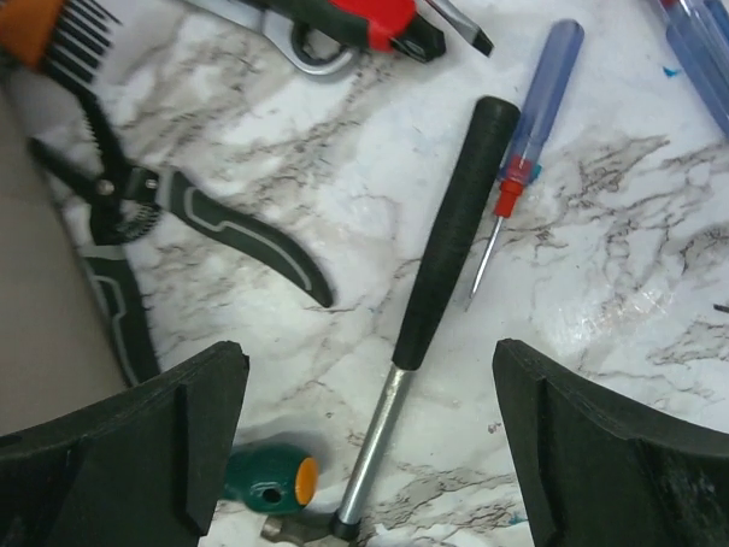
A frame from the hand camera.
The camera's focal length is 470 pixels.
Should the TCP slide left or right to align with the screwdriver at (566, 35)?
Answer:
right
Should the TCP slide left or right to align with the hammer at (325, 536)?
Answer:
left
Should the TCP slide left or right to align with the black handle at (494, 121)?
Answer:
right
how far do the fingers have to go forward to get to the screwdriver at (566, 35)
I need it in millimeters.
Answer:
129 millimeters
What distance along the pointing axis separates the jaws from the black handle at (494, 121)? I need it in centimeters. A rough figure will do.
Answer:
10 centimeters
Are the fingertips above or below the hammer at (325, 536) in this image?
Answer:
above
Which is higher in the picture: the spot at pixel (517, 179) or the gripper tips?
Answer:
the spot at pixel (517, 179)
